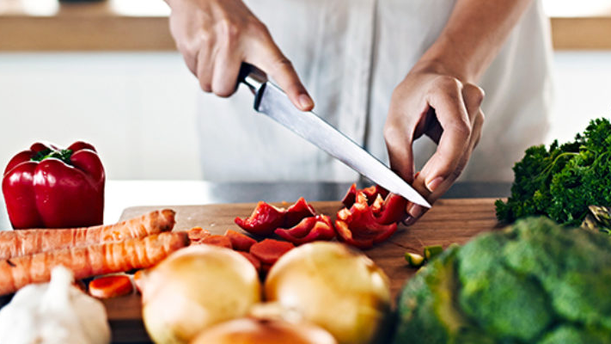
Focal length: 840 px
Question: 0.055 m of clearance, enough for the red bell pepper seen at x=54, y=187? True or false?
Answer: False

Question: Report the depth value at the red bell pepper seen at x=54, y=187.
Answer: 66.4 cm

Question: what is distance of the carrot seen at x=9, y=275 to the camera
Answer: 54.1 cm

